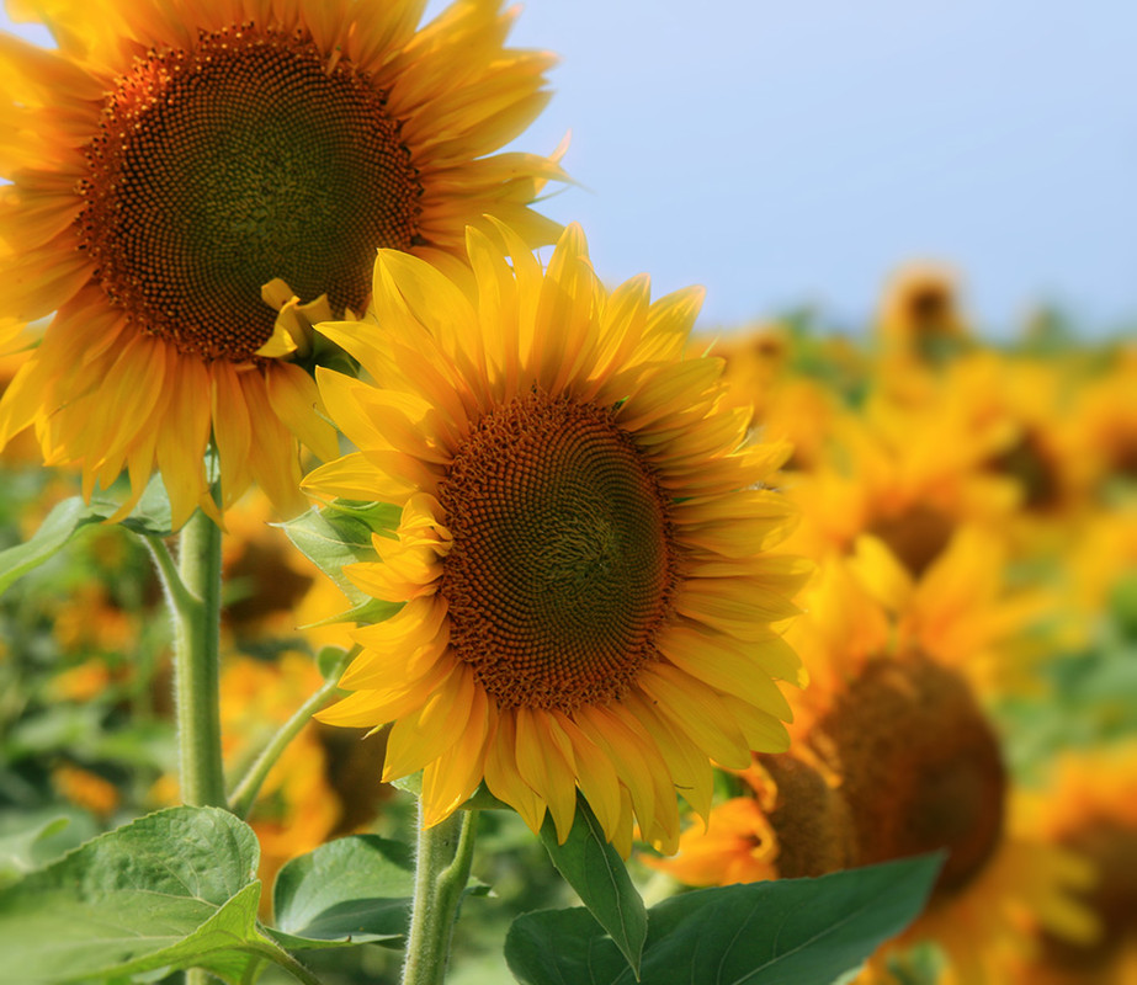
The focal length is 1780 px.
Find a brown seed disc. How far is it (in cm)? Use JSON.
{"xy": [242, 186], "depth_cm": 57.9}
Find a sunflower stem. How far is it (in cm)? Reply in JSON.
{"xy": [196, 660], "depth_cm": 61.4}
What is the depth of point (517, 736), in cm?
55.1
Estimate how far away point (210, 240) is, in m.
0.58
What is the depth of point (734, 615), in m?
0.58
